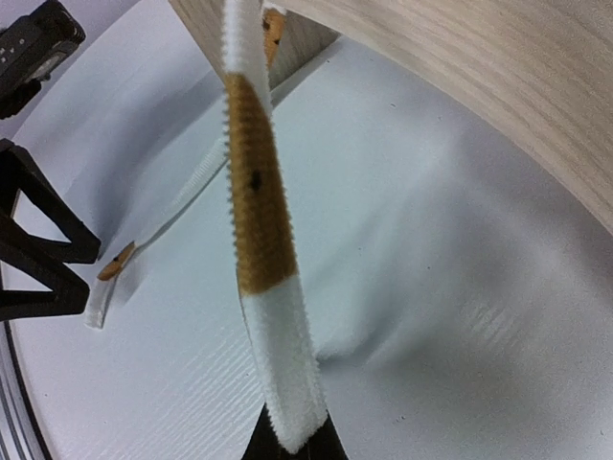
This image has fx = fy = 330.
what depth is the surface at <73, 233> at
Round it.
About 16 cm
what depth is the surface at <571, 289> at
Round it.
About 9 cm
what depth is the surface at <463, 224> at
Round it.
About 12 cm
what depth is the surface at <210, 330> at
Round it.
About 13 cm
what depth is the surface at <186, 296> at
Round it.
About 14 cm
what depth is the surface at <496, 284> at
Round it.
About 11 cm
